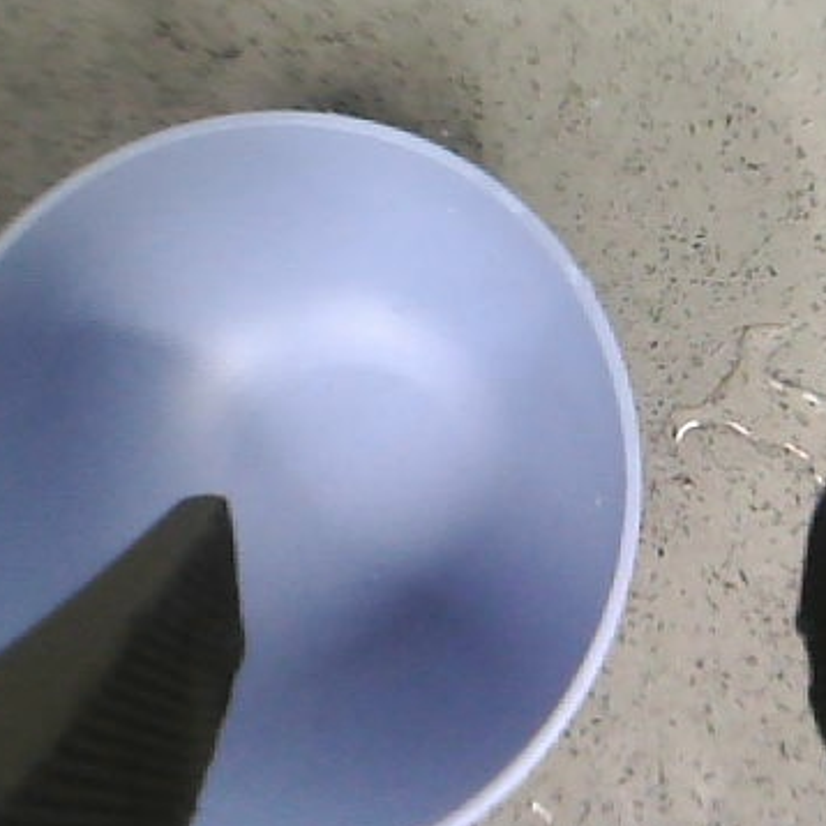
1. left/right distance from the fingertips to the lighter blue bowl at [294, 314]
[m]
left 0.059 metres
2. Along the approach axis only, how far from the fingertips to the lighter blue bowl in m?
0.168 metres
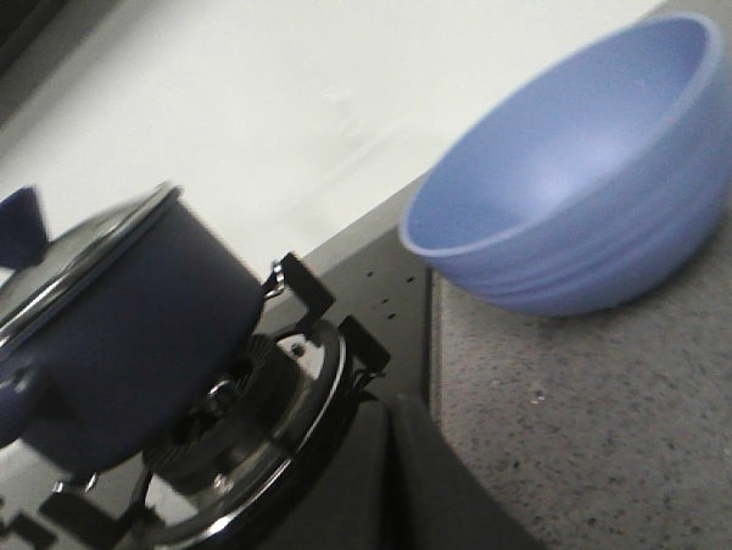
3. left/right distance from the fingertips to the blue cone knob at [22, 231]
[m]
left 0.195 metres
4. Along the approach axis only, how far from the fingertips to the lighter blue bowl at [556, 179] in m?
0.228 metres
